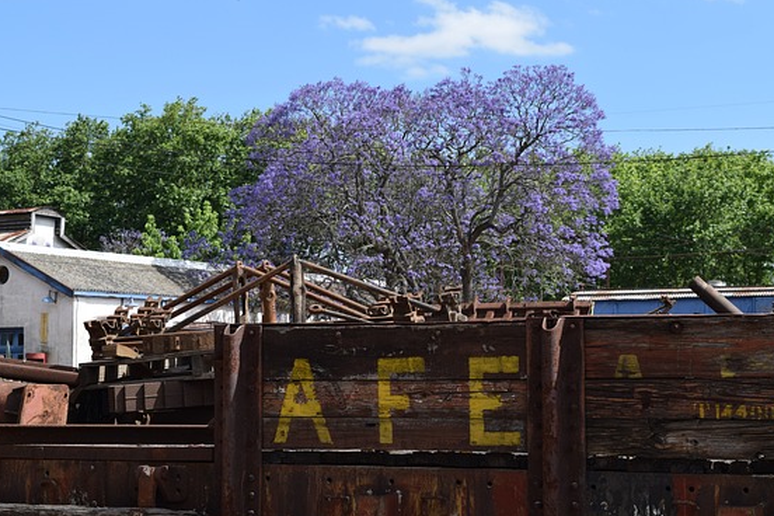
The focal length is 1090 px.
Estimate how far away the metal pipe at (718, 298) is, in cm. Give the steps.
Endpoints: (692, 277), (736, 315)
Real span: about 26.0 cm
Apparent span = sqrt((736 - 692)^2 + (315 - 277)^2) = 58 px
Depth = focal length * real span / apparent span = 1090 * 26.0 / 58 = 488.6 cm
